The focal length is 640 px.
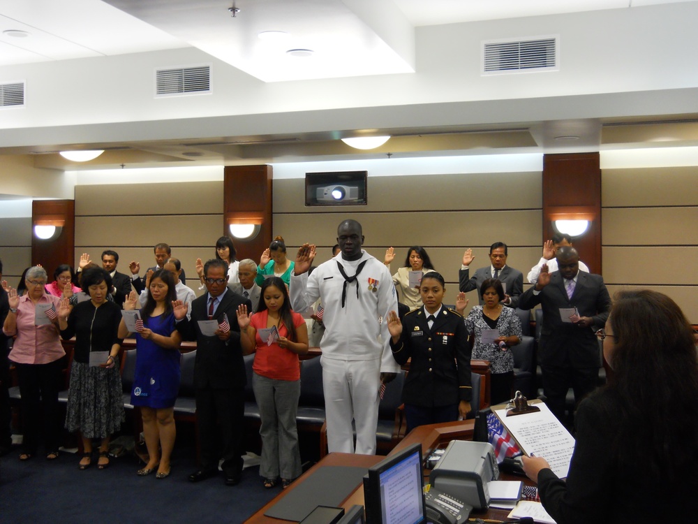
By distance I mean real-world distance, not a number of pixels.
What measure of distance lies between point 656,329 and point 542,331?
344 centimetres

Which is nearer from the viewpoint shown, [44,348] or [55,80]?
[44,348]

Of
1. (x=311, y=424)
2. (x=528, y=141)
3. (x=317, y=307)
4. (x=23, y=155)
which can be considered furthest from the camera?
(x=23, y=155)

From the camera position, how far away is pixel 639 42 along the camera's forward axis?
17.5 ft

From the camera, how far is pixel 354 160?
8.11 m

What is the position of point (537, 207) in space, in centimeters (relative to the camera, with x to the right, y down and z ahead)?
(222, -65, 750)

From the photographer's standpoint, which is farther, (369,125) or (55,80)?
(55,80)

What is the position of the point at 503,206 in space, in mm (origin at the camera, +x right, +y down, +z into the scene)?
(1848, -663, 7613)

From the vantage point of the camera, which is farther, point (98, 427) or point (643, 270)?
point (643, 270)

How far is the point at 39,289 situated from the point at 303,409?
2356 mm

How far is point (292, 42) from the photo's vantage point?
15.5ft

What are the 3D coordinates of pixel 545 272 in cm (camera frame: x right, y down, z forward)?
(145, 7, 471)

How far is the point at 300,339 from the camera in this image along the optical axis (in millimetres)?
4422

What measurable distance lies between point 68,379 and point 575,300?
14.0ft

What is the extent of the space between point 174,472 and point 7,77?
5096mm

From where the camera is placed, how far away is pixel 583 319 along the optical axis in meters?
4.56

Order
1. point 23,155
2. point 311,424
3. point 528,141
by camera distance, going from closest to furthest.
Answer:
point 311,424
point 528,141
point 23,155

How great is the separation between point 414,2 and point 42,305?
3835mm

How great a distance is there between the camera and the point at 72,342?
5.61 meters

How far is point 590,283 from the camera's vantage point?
4715mm

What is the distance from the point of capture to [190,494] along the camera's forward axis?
14.1ft

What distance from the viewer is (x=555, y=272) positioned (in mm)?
4828

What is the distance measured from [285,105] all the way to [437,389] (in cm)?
356
